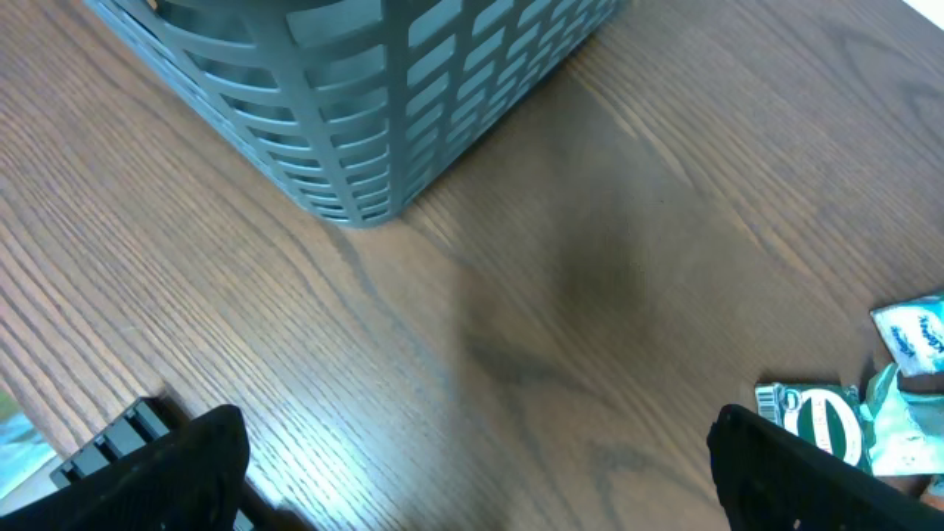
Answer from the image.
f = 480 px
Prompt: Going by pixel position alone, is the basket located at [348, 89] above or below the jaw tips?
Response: Above

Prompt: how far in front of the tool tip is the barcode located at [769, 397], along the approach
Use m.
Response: 0.196

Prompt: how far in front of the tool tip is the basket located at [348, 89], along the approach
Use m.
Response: 0.107

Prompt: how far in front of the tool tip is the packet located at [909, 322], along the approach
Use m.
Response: 0.242

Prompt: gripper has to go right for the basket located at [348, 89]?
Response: No

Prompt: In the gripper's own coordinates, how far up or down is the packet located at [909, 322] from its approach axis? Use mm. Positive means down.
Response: 129

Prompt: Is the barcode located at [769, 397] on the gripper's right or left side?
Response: right

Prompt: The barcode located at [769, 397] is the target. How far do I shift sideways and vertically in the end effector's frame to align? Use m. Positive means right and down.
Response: (0.212, 0.163)

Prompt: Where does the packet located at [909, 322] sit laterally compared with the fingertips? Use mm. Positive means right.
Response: 337

